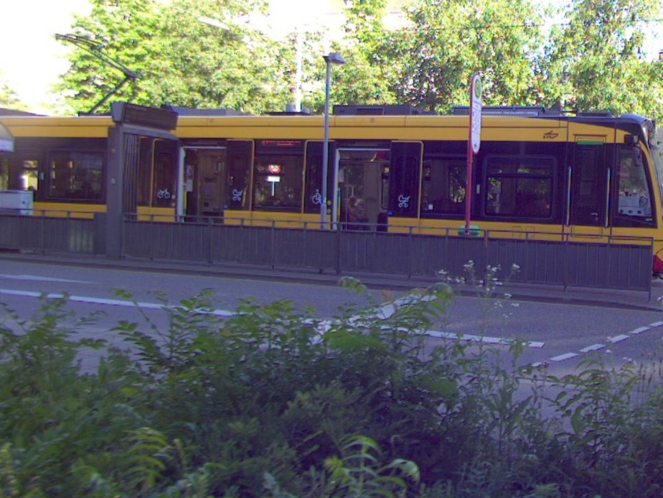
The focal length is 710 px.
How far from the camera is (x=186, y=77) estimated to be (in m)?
39.9

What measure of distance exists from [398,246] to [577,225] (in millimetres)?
3669

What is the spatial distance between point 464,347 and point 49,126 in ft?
49.9

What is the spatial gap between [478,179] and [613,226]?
2.92 m

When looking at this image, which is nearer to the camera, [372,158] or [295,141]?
[295,141]

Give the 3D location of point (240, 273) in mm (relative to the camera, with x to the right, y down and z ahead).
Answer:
(-1572, 424, 13430)

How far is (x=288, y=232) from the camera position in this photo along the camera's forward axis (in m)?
13.9

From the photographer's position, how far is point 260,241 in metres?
14.3

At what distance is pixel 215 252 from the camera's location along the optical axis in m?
14.7

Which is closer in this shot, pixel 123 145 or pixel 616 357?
pixel 616 357

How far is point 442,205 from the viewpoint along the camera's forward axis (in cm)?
1465

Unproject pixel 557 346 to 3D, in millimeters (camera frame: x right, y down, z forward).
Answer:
(2495, 1046, 7583)

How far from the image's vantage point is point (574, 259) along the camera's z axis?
11344 millimetres

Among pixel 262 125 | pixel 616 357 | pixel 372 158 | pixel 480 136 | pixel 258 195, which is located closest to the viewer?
pixel 616 357

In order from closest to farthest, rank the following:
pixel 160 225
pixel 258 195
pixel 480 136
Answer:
pixel 480 136 < pixel 160 225 < pixel 258 195

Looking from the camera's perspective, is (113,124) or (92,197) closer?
(113,124)

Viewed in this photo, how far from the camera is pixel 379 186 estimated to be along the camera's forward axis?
18102 mm

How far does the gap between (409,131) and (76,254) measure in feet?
23.5

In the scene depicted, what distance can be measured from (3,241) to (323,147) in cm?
728

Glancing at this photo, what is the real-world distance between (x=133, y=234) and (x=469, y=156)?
7.08 meters

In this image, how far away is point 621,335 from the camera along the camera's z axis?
319 inches

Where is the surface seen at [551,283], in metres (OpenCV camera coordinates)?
(3.73, 0.58, 11.63)

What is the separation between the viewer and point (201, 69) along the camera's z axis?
36.9 metres
